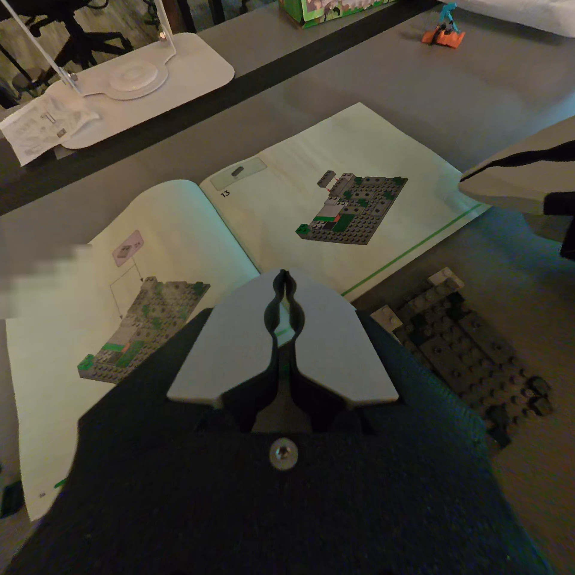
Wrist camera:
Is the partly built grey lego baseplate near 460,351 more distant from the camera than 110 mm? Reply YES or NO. YES
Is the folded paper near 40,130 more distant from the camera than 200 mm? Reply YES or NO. YES
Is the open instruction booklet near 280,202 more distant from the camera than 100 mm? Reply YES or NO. YES
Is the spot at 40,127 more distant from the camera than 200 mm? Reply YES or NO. YES
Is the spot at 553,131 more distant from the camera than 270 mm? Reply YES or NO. NO
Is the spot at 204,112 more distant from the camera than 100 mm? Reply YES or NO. YES
